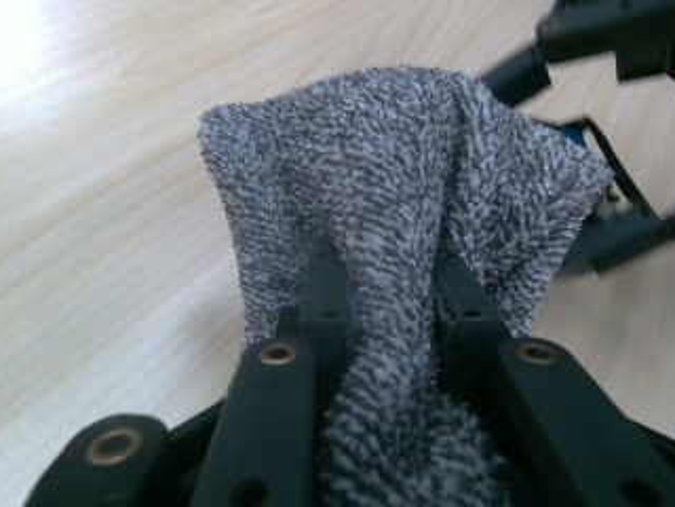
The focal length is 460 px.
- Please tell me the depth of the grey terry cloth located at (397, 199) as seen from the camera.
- 9.2 centimeters
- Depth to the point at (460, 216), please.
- 9.8 centimeters
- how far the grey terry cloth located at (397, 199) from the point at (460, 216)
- 1.6 centimeters
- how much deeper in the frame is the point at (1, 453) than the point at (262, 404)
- 7.4 centimeters
